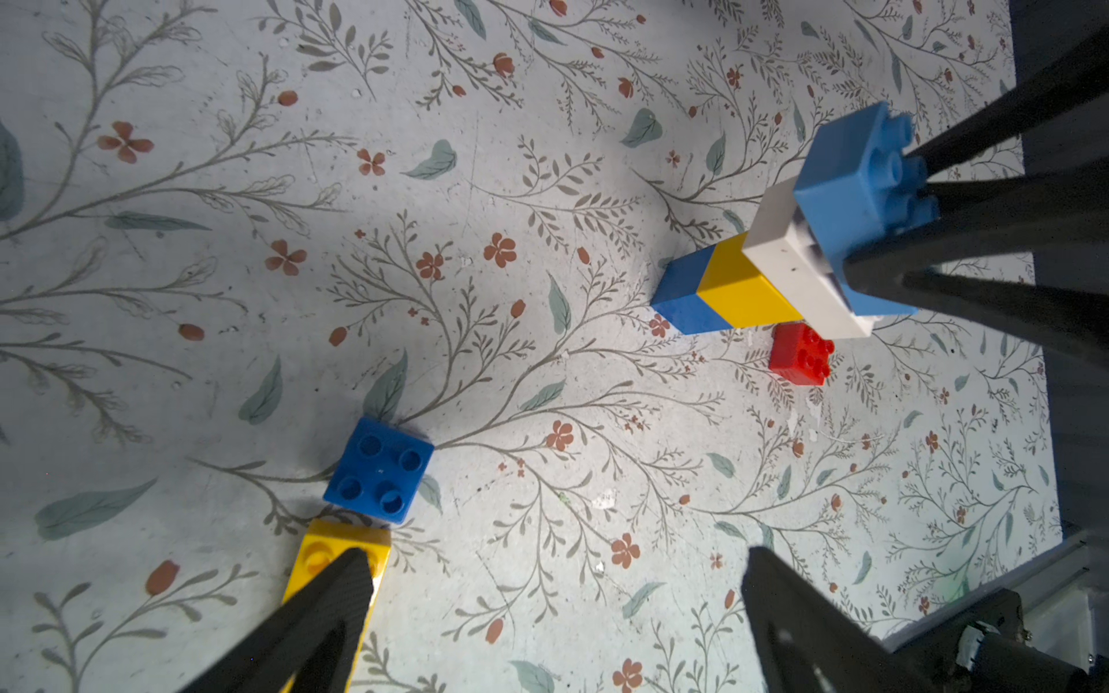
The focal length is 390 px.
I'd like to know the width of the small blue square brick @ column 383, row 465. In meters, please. Looks like 0.031 meters.
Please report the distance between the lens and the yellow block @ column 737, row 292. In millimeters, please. Its depth is about 181 millimeters.
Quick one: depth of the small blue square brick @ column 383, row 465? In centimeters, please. About 15.6 centimeters.
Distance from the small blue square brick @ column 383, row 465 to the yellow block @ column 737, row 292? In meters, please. The distance is about 0.170 meters.
